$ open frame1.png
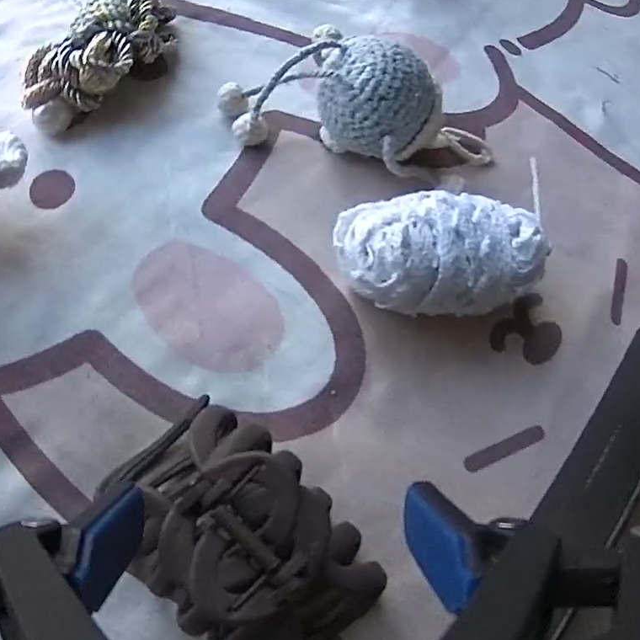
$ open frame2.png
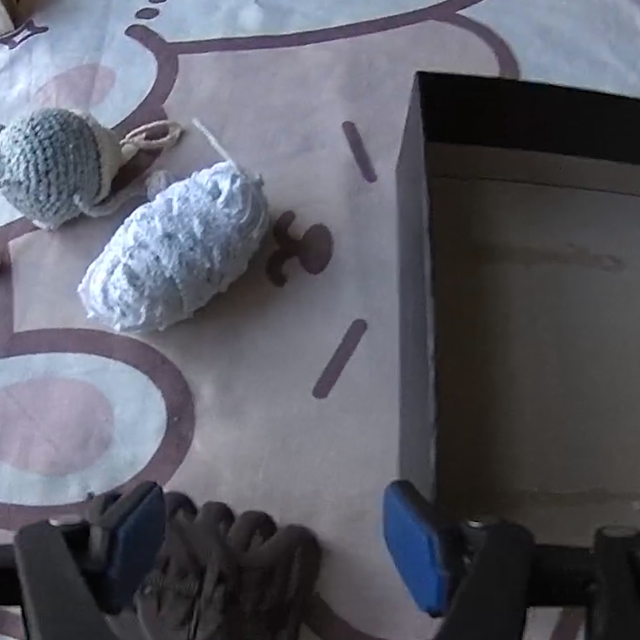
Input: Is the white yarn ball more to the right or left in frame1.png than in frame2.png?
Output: right
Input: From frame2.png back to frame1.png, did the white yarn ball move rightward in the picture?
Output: yes
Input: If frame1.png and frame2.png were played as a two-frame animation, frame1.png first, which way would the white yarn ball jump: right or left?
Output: left
